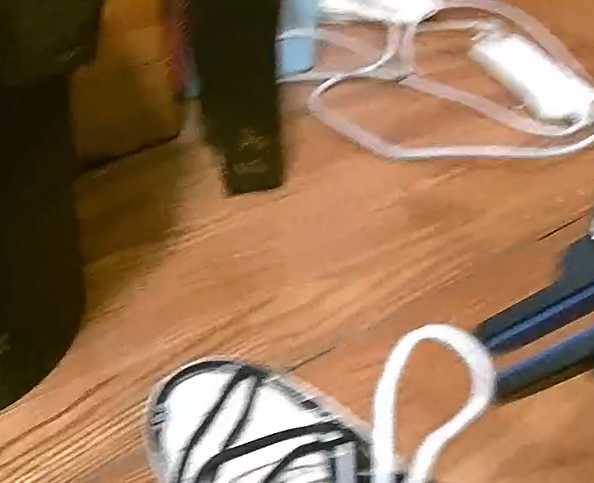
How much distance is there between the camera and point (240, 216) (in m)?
0.484

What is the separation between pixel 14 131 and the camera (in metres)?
0.264

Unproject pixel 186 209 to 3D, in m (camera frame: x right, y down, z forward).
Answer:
(-0.091, -0.028, 0.496)

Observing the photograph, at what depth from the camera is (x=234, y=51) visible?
425 mm

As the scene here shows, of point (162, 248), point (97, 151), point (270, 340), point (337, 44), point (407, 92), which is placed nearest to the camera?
point (270, 340)

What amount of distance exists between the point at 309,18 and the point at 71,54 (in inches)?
17.36

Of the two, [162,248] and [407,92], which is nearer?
[162,248]

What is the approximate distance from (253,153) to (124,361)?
0.199 m

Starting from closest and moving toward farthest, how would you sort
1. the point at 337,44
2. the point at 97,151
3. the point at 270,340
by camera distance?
the point at 270,340
the point at 97,151
the point at 337,44

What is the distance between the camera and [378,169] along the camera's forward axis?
0.535 meters

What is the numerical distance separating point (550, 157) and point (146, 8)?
0.402 m

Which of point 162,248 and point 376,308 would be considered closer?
point 376,308

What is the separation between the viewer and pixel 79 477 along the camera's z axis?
0.995 feet

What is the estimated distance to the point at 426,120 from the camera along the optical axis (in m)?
0.609

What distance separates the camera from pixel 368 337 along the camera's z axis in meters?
0.378

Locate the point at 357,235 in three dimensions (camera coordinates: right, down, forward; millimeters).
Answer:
(45, -5, 460)

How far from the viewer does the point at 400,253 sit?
0.443 meters

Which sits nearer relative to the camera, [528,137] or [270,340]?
[270,340]

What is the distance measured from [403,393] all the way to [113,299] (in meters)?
0.211

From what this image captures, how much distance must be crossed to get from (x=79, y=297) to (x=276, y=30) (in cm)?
23.1

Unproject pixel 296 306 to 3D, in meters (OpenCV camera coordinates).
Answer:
(-0.001, 0.043, 0.402)

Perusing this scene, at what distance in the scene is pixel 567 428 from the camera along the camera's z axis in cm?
31.6

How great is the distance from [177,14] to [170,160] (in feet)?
0.466
